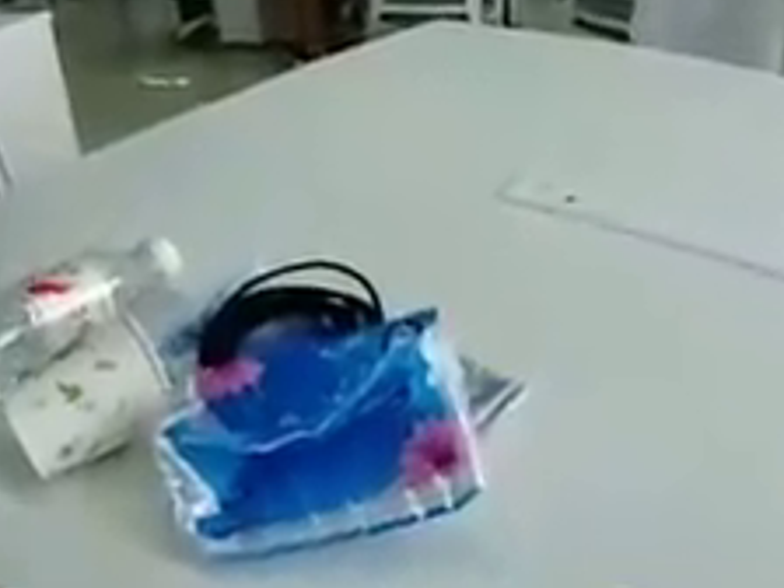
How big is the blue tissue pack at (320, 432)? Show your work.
Real size ≈ 14.1 cm
Edges: (163, 465), (468, 403)
Size in pixels = sqrt((468 - 163)^2 + (465 - 403)^2) = 311 px
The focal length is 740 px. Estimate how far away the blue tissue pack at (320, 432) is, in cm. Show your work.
Distance = focal length * real size / size in pixels = 740 * 14.1 / 311 = 33.5 cm
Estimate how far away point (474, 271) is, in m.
0.514
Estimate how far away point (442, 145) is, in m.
0.727
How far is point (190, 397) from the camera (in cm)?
36.8
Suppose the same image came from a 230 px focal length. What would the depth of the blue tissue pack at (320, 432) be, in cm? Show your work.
Distance = focal length * real size / size in pixels = 230 * 14.1 / 311 = 10.4 cm
